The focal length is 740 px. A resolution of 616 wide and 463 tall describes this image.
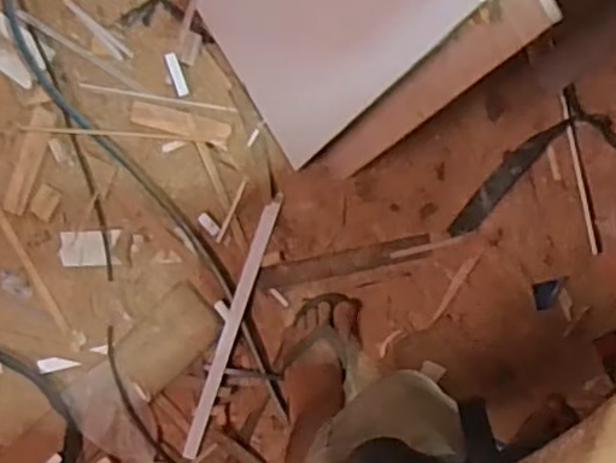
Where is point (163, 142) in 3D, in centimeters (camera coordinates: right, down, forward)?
(-24.3, -14.3, 127.7)

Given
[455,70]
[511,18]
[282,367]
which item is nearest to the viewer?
[511,18]

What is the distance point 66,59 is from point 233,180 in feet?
1.106

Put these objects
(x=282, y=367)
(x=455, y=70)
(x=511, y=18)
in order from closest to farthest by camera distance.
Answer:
(x=511, y=18)
(x=455, y=70)
(x=282, y=367)

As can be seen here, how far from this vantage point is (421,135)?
4.150 ft

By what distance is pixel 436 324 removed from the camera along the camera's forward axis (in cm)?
123.6

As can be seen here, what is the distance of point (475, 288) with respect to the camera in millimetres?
1228

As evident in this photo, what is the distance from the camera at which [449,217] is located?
123.2 cm

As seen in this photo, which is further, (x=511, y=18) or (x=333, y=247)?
(x=333, y=247)

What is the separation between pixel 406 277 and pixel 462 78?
16.80 inches

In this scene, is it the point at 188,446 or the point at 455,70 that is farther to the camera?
the point at 188,446

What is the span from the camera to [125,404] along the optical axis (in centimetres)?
126.6

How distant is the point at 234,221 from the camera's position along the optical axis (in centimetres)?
126.5

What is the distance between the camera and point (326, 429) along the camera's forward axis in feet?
2.814

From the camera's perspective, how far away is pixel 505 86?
4.058ft

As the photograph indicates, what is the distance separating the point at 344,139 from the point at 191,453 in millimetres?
598

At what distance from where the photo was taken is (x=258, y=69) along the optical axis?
1228 mm

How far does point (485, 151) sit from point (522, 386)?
39.4cm

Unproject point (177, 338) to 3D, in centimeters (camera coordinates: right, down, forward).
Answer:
(-22.5, 18.8, 126.6)

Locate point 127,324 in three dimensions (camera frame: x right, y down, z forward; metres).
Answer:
(-0.310, 0.164, 1.259)

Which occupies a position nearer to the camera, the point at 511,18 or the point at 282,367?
the point at 511,18

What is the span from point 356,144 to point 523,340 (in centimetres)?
42.8

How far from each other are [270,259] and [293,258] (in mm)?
39
